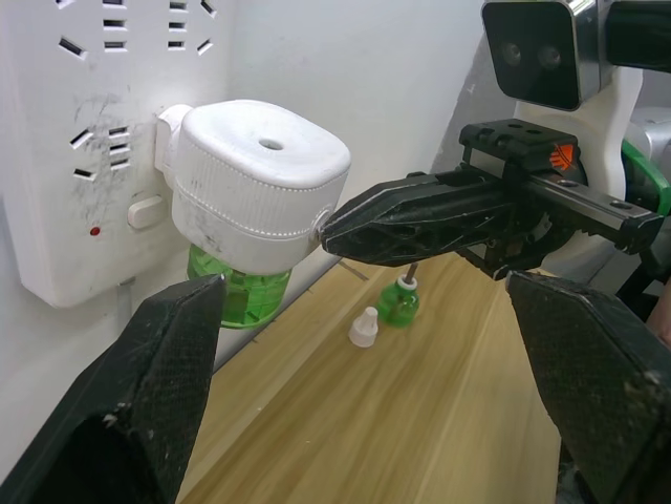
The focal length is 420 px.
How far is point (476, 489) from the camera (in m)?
0.320
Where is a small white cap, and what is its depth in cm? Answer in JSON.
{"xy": [364, 328], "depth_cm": 41.0}
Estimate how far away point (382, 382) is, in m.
0.379
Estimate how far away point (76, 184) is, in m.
0.143
